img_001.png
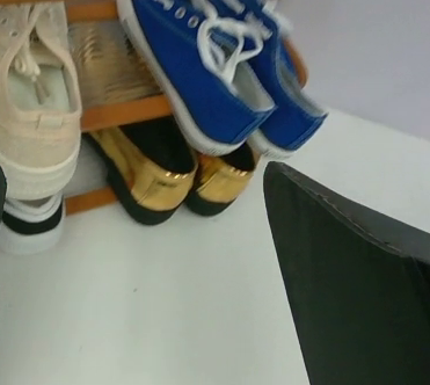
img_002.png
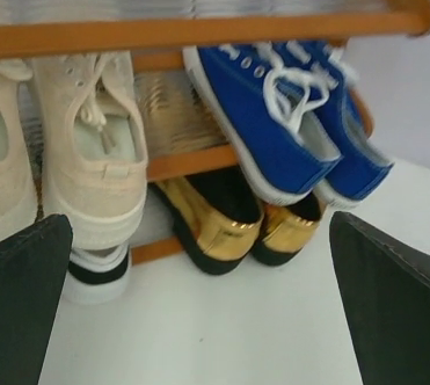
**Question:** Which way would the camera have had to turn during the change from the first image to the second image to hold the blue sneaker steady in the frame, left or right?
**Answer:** right

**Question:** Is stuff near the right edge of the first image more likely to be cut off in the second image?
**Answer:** yes

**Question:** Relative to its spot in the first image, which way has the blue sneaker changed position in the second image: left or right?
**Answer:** right

